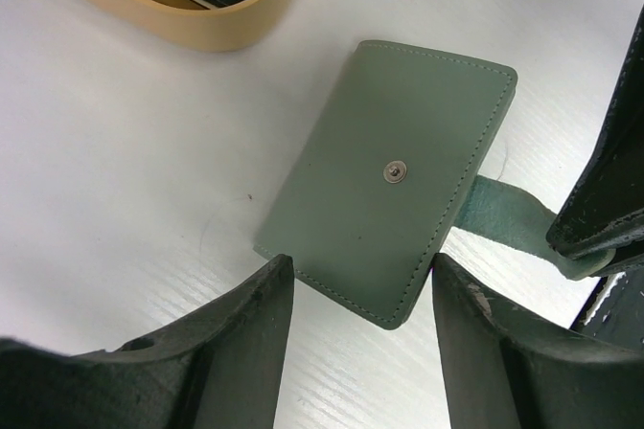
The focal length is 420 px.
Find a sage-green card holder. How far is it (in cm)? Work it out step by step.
Pixel: (370, 199)
Edges: (324, 293), (444, 52)
Span in the image = √((444 - 324)² + (293 - 52)²) = 269 px
Real span ≈ 10.4 cm
Distance = focal length · real span / span in the image = 420 · 10.4 / 269 = 16.2 cm
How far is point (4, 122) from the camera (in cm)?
16.3
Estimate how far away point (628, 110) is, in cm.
10.9
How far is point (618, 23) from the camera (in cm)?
22.9
